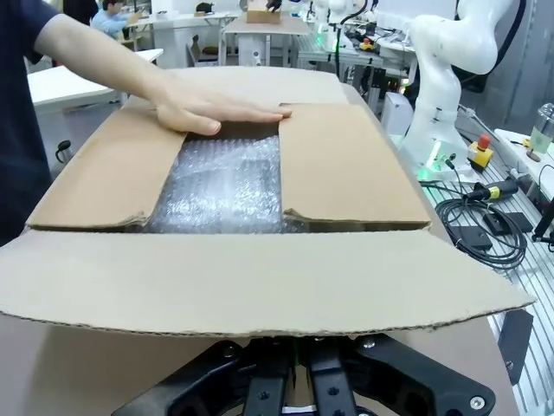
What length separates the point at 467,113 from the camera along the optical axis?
3.26 metres

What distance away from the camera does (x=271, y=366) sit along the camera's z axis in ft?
0.31

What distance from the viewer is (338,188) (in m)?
0.26

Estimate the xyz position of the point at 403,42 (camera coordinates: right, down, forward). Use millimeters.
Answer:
(950, -1246, 1934)

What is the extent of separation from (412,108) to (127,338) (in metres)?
2.08

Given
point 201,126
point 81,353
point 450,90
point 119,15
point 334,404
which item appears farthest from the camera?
point 119,15

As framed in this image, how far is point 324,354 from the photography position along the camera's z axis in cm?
9.5

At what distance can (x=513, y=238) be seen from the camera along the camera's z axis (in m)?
0.58

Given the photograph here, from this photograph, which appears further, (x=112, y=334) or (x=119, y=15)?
(x=119, y=15)

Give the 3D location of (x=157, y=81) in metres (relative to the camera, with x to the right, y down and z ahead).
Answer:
(-0.145, -0.161, 0.348)

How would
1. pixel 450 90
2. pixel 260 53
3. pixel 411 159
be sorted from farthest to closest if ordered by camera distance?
1. pixel 260 53
2. pixel 411 159
3. pixel 450 90

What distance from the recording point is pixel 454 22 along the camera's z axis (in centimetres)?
53.5

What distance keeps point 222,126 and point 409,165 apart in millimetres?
584

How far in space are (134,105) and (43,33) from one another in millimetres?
217

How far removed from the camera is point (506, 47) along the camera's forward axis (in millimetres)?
574

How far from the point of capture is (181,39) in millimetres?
3371

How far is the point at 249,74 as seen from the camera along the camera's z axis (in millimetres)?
476

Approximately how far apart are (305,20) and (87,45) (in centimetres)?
290.2

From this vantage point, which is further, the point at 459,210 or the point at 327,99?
the point at 459,210

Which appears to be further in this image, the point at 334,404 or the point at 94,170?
the point at 94,170

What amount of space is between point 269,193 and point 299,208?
36 millimetres

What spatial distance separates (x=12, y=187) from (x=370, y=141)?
524 millimetres

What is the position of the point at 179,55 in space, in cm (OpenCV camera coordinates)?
(-120.3, -197.6, 349.5)
